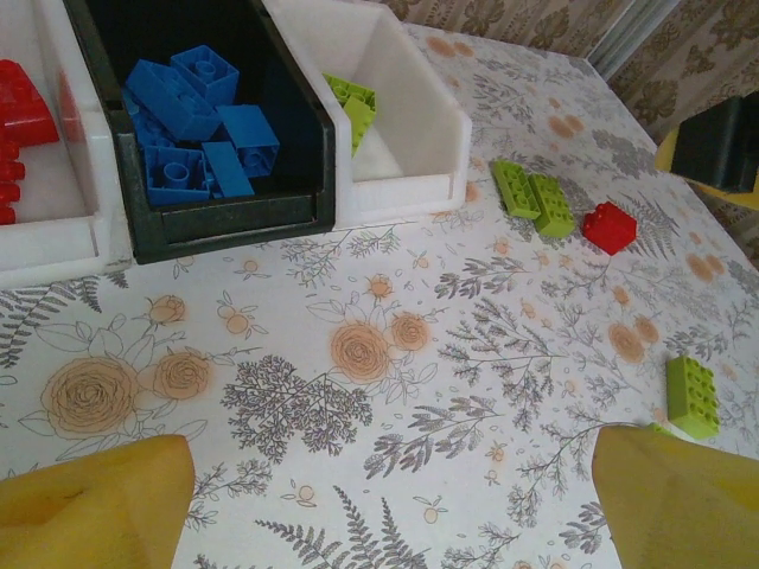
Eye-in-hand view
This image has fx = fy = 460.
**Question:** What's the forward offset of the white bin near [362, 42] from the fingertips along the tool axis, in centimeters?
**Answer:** To be level with the white bin near [362, 42], the gripper must still advance 38.1 centimeters.

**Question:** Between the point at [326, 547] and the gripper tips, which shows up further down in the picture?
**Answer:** The point at [326, 547] is further down in the picture.

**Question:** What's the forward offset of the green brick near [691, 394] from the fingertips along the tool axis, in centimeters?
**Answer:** To be level with the green brick near [691, 394], the gripper must still advance 23.4 centimeters.

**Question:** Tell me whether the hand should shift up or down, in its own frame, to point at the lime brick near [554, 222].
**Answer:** In the gripper's own frame, pointing straight at the lime brick near [554, 222] requires the gripper to move down.

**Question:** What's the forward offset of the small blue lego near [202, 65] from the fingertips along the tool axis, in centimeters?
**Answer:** To be level with the small blue lego near [202, 65], the gripper must still advance 27.6 centimeters.

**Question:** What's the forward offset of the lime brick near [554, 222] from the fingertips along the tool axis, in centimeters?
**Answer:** To be level with the lime brick near [554, 222], the gripper must still advance 34.6 centimeters.

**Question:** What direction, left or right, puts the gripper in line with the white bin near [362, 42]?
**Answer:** Relative to my fingers, the white bin near [362, 42] is on my left.

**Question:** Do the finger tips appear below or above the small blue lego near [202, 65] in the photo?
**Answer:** The finger tips appear below the small blue lego near [202, 65] in the photo.

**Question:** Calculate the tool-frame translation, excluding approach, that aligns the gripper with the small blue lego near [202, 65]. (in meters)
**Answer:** To center the small blue lego near [202, 65] on the tool axis, the gripper moves 0.126 meters left and 0.070 meters up.

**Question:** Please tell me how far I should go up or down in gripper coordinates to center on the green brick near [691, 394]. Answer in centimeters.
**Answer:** The gripper's vertical error to the green brick near [691, 394], expressed in its own frame, is 17.5 centimeters down.

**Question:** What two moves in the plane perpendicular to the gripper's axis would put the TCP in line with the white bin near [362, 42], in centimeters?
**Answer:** The alignment correction needed for the white bin near [362, 42] in the tool frame is 2.2 centimeters left and 8.8 centimeters up.

